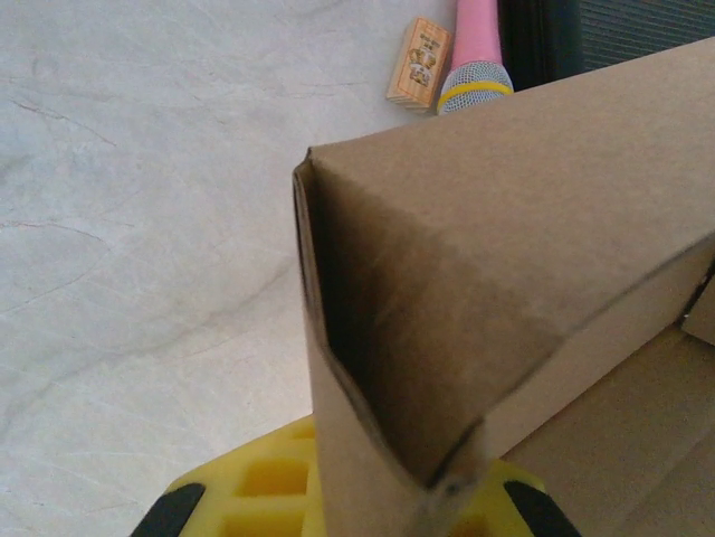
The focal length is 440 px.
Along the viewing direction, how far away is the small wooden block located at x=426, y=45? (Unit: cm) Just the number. 30.4
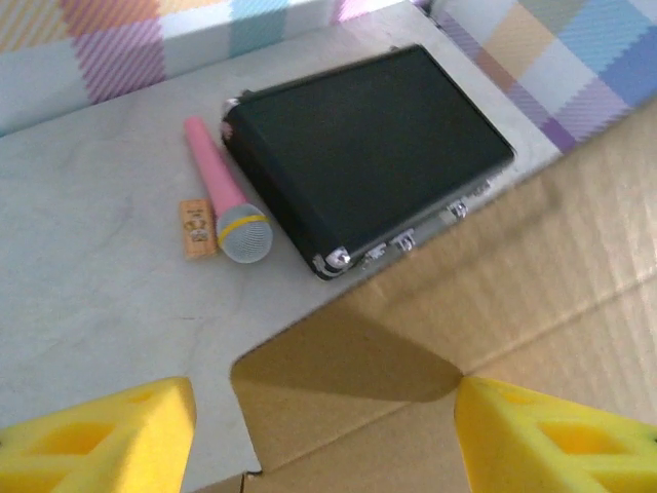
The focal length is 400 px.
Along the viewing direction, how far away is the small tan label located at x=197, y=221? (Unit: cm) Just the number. 39.3
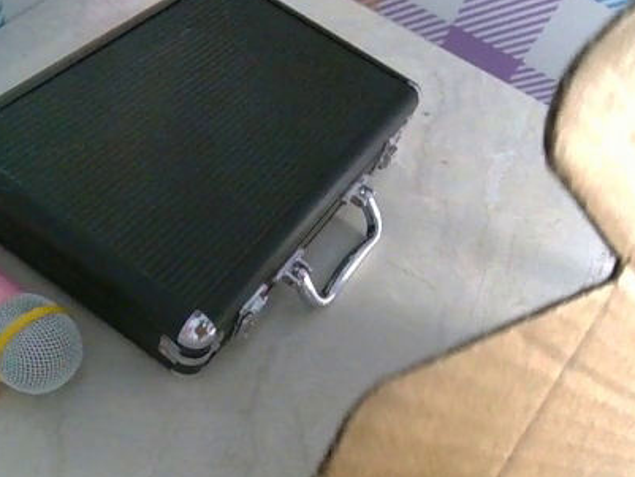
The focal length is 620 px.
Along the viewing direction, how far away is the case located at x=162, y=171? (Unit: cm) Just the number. 38.1
